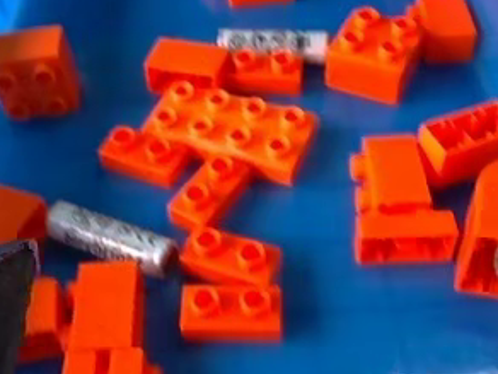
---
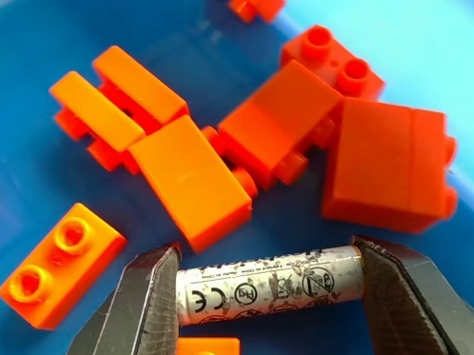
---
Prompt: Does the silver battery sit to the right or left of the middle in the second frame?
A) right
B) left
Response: A

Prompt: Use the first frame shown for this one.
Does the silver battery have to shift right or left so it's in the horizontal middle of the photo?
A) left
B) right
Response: B

